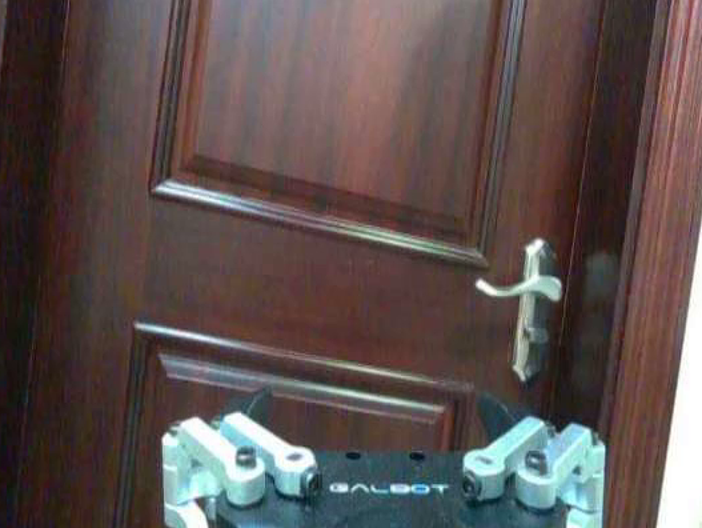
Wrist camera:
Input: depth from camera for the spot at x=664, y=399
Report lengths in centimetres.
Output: 49.1 cm
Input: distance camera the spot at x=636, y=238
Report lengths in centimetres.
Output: 50.0 cm
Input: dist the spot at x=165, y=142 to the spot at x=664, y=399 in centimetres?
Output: 63.0 cm
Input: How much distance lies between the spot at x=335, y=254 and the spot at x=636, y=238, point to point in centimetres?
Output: 36.0 cm
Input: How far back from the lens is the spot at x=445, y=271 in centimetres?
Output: 59.2 cm
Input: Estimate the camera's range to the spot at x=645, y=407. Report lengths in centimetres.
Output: 49.5 cm
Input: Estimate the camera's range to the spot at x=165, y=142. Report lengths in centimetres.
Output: 53.5 cm
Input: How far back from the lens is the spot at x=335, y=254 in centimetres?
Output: 57.4 cm
